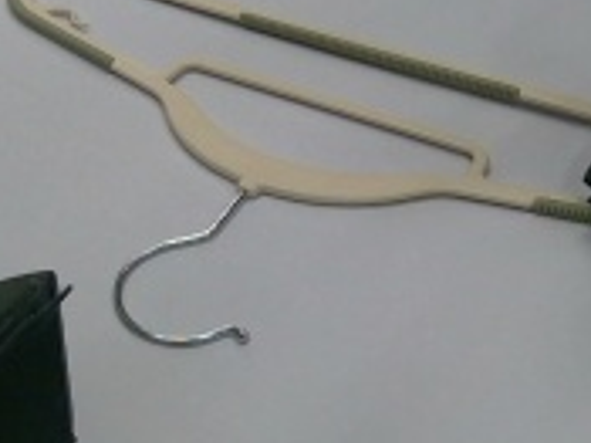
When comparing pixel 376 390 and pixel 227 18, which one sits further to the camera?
pixel 227 18

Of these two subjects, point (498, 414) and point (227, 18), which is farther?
point (227, 18)

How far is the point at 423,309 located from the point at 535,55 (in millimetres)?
195

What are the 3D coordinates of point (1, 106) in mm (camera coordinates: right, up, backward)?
(-128, 50, -325)

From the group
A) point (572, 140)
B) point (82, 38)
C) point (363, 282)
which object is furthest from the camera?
point (82, 38)

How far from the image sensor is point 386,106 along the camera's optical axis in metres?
0.34

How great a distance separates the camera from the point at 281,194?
0.29 metres

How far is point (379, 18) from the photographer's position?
403 millimetres

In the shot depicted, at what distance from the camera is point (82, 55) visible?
360 millimetres

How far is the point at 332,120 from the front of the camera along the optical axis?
1.071 ft

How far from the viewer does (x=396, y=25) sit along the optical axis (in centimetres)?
39.7

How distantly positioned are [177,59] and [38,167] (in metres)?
0.10

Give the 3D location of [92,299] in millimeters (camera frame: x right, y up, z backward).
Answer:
(-67, -26, -242)

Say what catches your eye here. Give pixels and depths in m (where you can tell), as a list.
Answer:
- hook [119, 292]: 0.244 m
- hanger [336, 113]

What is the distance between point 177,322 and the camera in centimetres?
23.6

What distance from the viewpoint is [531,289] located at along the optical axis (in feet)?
0.83

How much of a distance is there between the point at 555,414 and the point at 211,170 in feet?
0.52

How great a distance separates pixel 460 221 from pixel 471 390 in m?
0.08
